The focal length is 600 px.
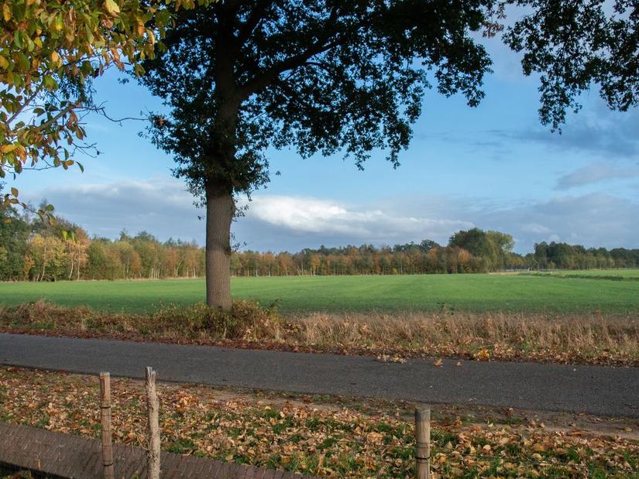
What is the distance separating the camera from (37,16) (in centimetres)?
464

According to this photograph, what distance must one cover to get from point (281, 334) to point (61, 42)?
10810mm

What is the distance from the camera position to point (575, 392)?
27.8 ft

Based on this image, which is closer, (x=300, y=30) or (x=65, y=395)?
(x=65, y=395)

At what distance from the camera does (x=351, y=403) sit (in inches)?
316

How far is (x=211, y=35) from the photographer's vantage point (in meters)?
17.6

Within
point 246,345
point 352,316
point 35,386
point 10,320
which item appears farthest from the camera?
point 10,320

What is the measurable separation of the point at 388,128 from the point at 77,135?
545 inches

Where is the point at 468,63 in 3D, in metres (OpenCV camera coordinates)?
(4.35, -5.16, 17.45)

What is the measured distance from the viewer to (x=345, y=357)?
1168 centimetres

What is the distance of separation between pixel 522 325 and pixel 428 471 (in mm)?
11573

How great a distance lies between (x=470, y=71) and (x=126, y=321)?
1266 cm

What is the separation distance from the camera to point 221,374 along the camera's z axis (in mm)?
10232

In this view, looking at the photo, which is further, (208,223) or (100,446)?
(208,223)

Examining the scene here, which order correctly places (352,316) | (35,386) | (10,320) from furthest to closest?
(10,320), (352,316), (35,386)

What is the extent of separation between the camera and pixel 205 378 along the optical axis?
9.96m

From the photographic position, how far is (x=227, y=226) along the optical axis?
17.1 meters

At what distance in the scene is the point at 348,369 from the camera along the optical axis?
34.2 feet

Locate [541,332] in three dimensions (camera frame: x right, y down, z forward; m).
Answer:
(5.12, 2.15, 13.72)

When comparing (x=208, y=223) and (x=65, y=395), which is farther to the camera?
(x=208, y=223)

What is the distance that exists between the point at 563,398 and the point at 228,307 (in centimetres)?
1033

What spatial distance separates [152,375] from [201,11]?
13.8 m

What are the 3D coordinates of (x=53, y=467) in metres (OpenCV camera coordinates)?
(-2.40, 2.05, 5.35)
